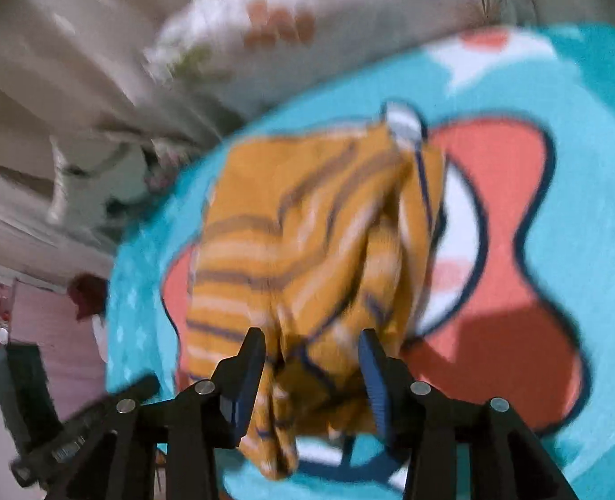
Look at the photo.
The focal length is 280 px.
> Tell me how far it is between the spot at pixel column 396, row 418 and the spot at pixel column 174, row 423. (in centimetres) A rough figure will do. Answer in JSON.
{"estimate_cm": 6}
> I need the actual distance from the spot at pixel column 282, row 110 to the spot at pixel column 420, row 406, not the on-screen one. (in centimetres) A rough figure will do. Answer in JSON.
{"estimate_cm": 38}
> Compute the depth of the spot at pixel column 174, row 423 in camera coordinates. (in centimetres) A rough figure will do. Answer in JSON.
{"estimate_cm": 6}
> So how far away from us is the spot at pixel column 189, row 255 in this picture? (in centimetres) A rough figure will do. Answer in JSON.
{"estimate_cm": 39}
